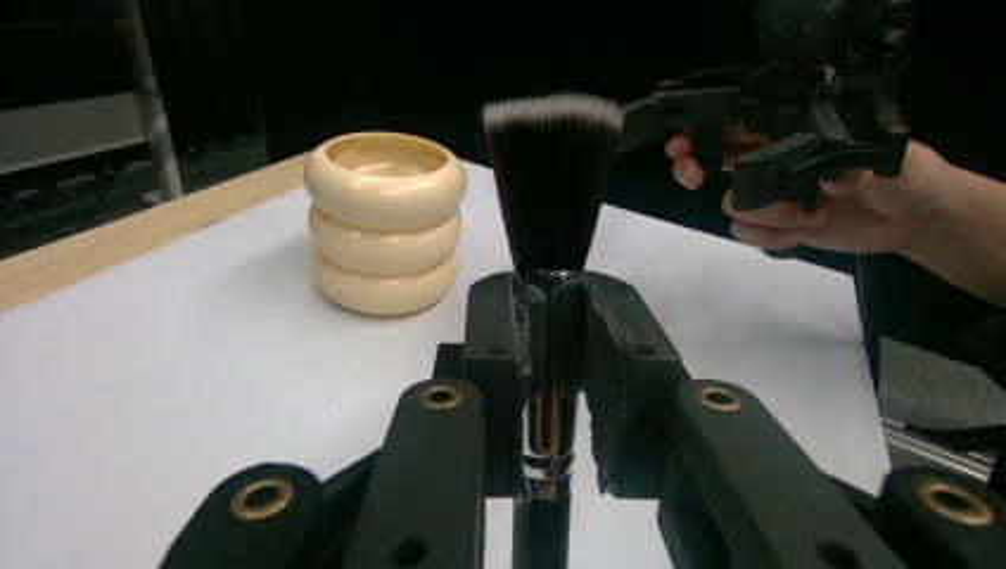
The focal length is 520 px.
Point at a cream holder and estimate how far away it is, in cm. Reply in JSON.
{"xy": [385, 183], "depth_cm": 29.5}
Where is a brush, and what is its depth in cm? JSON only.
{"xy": [554, 133], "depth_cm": 8.3}
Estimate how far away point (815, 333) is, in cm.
40.0
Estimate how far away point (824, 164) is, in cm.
21.1
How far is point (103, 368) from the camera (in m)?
0.279
